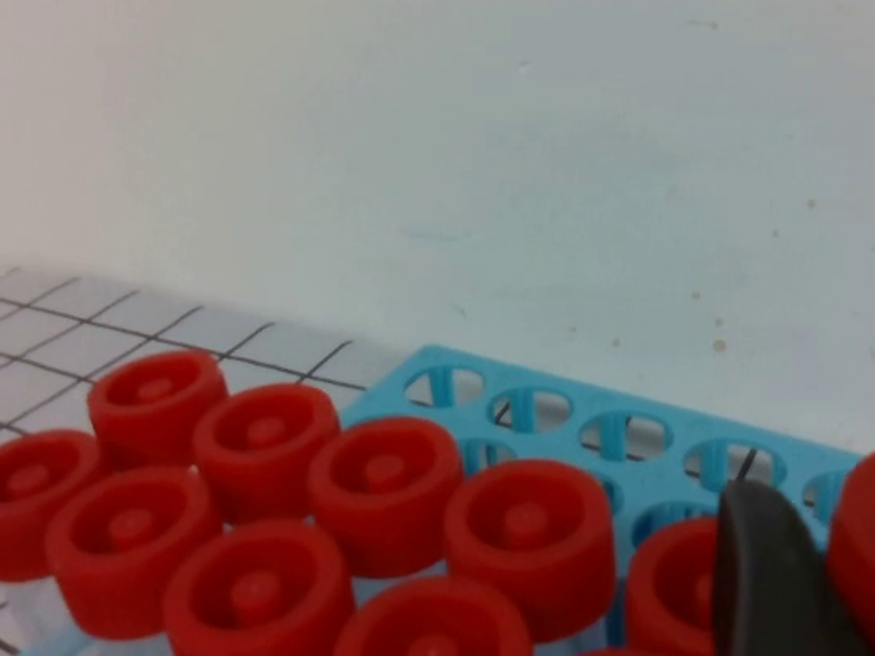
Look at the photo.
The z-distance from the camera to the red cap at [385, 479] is 7.4 inches.
